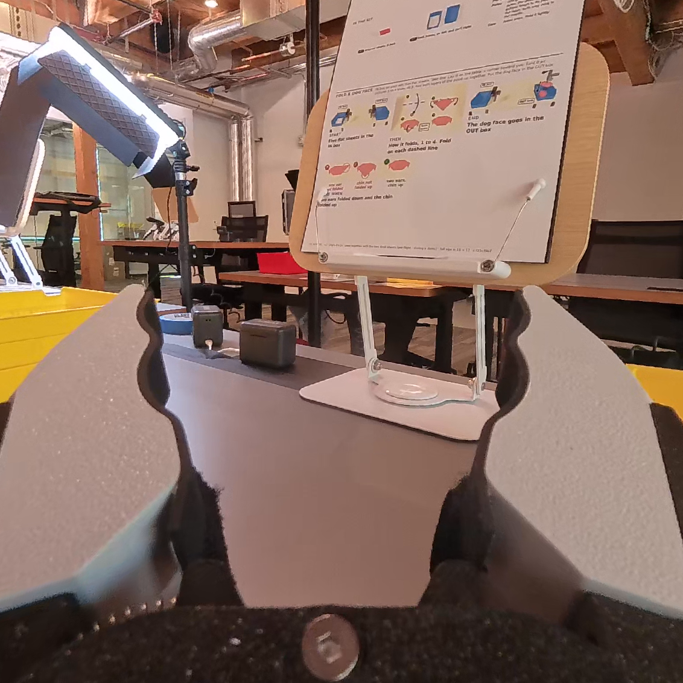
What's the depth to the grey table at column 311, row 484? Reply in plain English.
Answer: From where the picture was taken, the grey table at column 311, row 484 is about 14.8 in away.
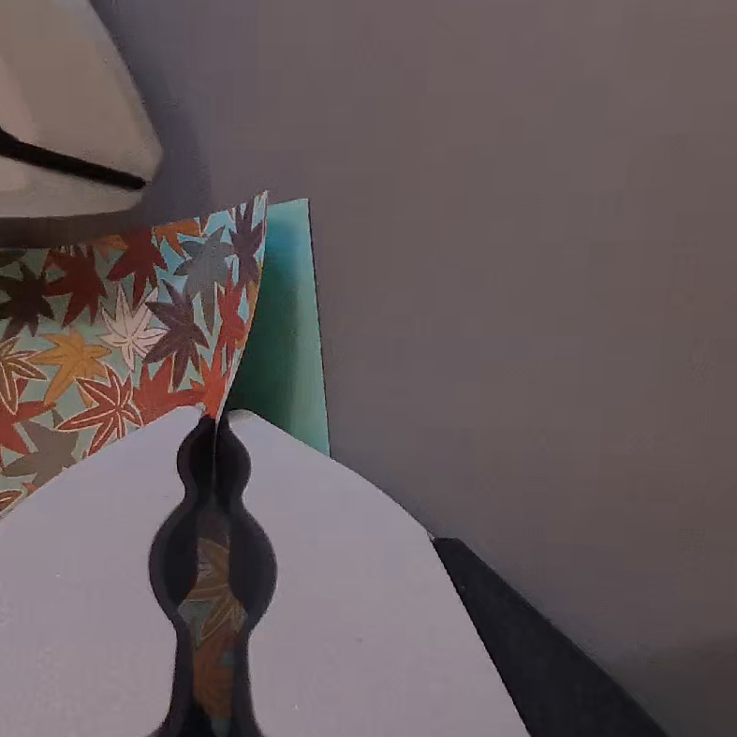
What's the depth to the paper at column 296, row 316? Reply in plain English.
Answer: From where the picture was taken, the paper at column 296, row 316 is about 5.2 in away.
